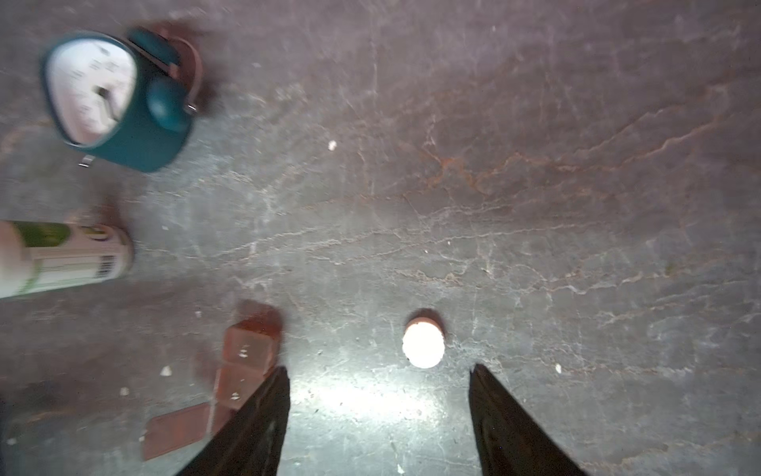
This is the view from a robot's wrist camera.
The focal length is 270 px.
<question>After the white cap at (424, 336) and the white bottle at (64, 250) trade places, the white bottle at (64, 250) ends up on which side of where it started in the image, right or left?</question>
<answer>Right.</answer>
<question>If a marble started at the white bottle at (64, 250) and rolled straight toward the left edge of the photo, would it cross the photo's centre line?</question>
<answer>No.</answer>
